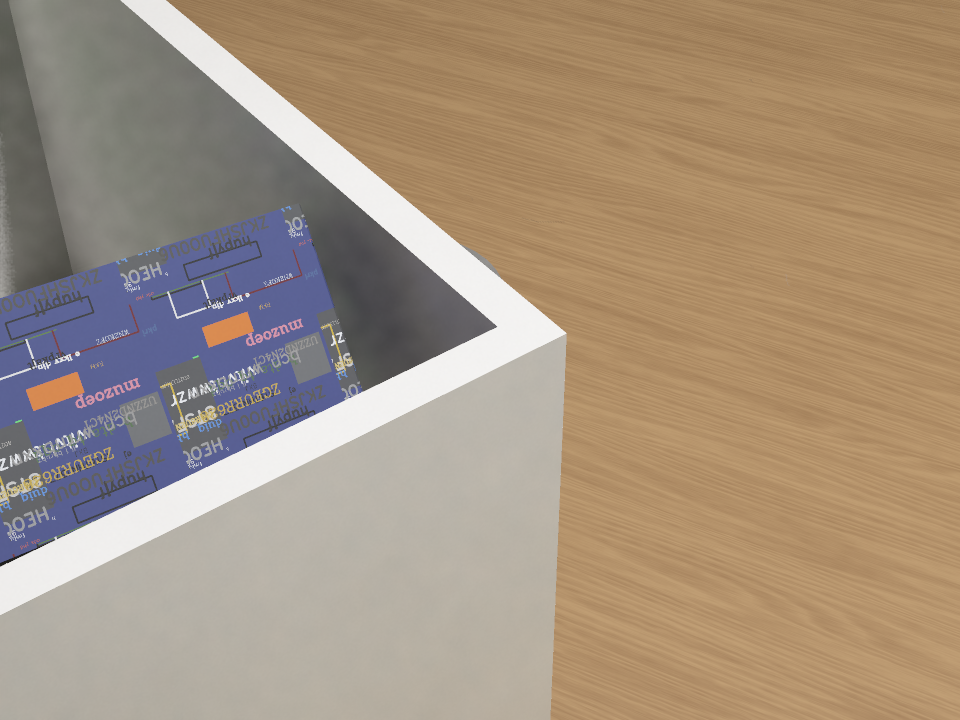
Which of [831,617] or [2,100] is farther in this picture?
[2,100]

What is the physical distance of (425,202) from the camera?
84.4 cm

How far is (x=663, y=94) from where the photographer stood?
928 mm

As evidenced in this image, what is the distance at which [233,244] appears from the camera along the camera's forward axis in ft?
1.41

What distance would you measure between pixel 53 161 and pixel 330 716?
1.258ft

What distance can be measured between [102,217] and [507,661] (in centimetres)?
32.2

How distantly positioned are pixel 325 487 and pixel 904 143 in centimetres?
59.6

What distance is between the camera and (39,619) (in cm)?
35.4

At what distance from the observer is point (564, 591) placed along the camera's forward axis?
2.077ft

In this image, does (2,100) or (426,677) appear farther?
(2,100)

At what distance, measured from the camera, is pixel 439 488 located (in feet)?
1.38

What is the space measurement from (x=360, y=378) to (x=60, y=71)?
0.798 feet

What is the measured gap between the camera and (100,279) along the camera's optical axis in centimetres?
40.8

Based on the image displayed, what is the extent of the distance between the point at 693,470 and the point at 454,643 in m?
0.24

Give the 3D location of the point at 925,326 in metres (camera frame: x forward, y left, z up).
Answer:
(0.761, -0.226, 0.017)

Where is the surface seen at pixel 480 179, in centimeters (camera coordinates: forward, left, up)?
(86.0, 0.0, 10.3)

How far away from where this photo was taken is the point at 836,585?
2.082 feet

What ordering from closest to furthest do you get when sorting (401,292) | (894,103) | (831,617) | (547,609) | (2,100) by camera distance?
(401,292) → (547,609) → (831,617) → (2,100) → (894,103)

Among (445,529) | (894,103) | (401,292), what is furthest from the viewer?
(894,103)

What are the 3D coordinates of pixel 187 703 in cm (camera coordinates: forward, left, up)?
(40.6, 7.9, -9.3)

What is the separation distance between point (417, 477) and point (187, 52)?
20.6 cm

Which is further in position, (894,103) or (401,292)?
(894,103)

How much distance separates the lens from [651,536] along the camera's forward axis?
656 mm
